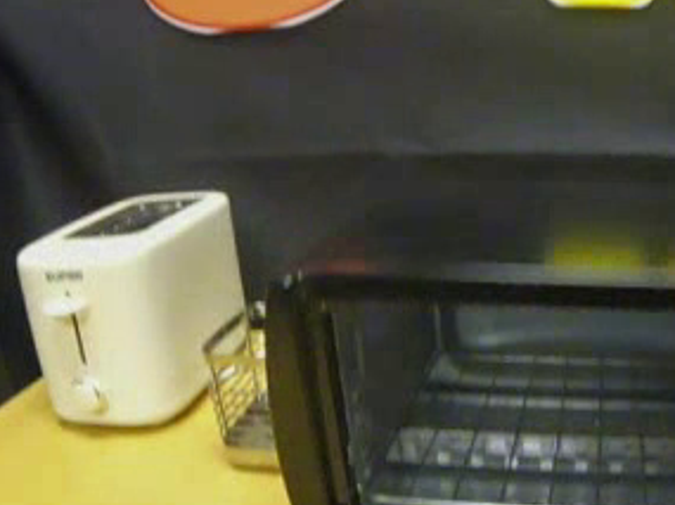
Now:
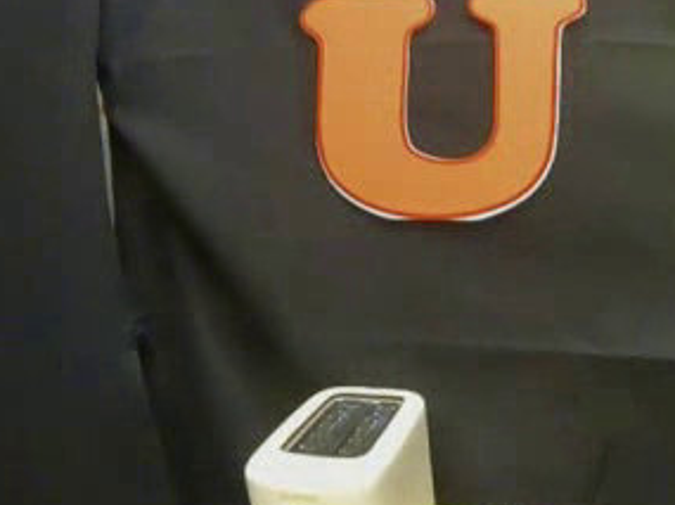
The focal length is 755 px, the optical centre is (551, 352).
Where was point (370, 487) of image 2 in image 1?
[141, 260]
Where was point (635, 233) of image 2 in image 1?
[460, 31]
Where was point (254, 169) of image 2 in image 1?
[78, 6]
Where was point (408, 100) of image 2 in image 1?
out of view
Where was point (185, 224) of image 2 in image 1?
[12, 69]
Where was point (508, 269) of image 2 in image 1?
[327, 76]
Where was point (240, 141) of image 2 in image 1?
out of view
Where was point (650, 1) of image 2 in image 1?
out of view
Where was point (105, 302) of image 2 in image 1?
out of view
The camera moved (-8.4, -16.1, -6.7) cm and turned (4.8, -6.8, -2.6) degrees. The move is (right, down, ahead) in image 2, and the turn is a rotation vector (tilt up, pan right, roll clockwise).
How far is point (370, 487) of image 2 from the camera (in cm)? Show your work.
Same point in image 1: (141, 260)
Lens distortion: too large to triangulate
Depth by eye ≈ 57.5 cm
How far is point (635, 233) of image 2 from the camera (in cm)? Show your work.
Same point in image 1: (460, 31)
Lens distortion: too large to triangulate
Depth by eye ≈ 76.6 cm
